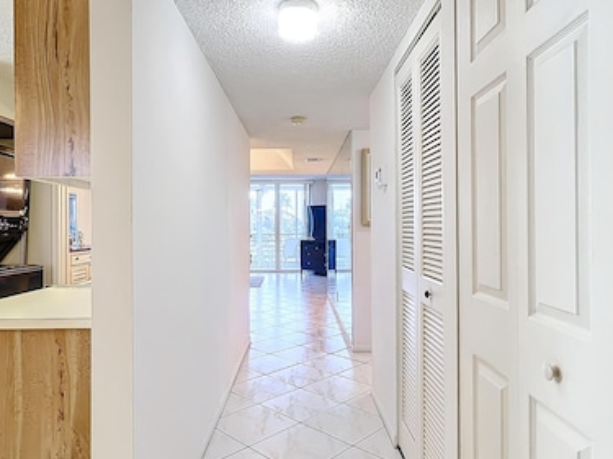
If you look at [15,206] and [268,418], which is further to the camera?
[15,206]

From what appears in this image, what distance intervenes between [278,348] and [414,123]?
2981 millimetres

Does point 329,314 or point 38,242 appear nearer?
point 38,242

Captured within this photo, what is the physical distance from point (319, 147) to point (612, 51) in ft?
15.7

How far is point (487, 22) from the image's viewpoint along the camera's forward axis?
1.22 m

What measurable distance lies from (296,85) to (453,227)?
181 cm

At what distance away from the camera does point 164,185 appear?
5.60 ft

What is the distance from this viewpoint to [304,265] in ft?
35.9

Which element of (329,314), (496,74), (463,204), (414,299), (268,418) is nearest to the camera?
(496,74)

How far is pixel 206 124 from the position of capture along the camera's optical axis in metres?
2.51

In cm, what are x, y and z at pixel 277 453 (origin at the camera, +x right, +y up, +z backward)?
(-15, -118, -234)

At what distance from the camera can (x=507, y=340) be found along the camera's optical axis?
1.13 m

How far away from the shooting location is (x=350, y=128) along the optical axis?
4.19 metres

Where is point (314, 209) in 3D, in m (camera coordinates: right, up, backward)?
(0.22, 0.49, -10.88)

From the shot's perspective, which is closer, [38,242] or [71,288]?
[71,288]

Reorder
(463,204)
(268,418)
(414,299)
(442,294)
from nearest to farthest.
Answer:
(463,204)
(442,294)
(414,299)
(268,418)

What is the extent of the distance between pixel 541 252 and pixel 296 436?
6.57ft

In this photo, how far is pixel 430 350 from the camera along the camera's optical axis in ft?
6.10

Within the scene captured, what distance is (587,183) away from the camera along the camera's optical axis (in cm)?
82

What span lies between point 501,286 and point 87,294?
177 centimetres

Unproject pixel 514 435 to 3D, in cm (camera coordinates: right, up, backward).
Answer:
(52, -52, -110)

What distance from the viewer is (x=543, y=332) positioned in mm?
963

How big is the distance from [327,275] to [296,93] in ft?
25.6
